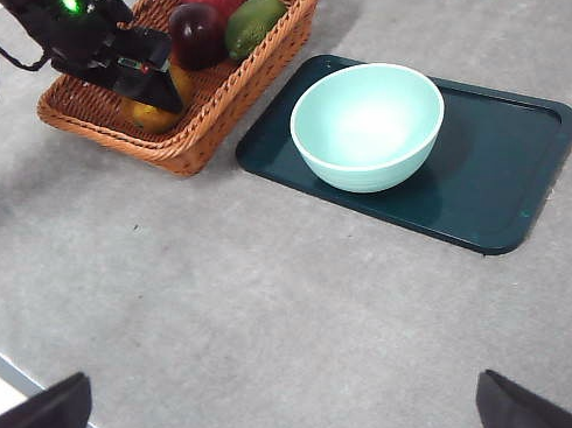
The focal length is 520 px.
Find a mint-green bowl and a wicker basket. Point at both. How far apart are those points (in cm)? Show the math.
Mint-green bowl: pixel (365, 123), depth ≈ 46.8 cm
Wicker basket: pixel (83, 109), depth ≈ 53.8 cm
Offset in the image plane ≈ 27.9 cm
Depth offset = 53.8 − 46.8 = 7.0 cm
Distance = √(offset in the image plane² + depth offset²) = √(27.9² + 7.0²) = 28.8 cm
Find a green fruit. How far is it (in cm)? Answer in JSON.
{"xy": [259, 13], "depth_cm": 51.9}
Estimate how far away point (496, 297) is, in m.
0.374
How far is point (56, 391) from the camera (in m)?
0.110
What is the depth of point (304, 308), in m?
0.400
